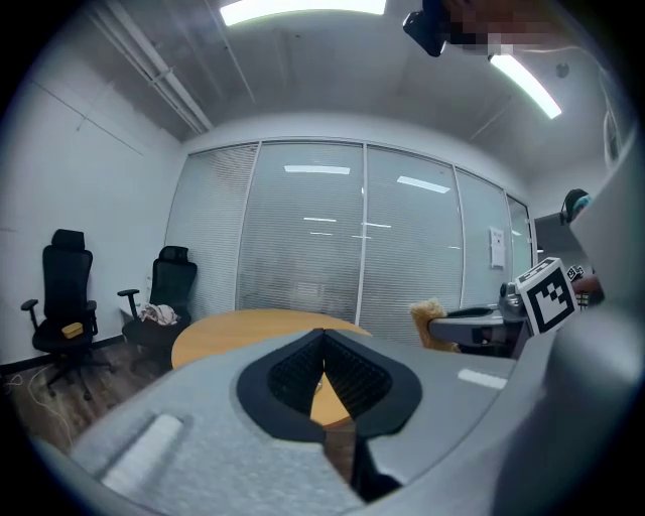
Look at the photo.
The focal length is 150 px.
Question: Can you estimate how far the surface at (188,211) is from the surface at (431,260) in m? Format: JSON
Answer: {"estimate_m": 2.60}

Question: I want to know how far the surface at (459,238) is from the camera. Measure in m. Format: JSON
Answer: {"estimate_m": 1.26}

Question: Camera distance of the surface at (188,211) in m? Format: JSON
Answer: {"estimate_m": 1.35}

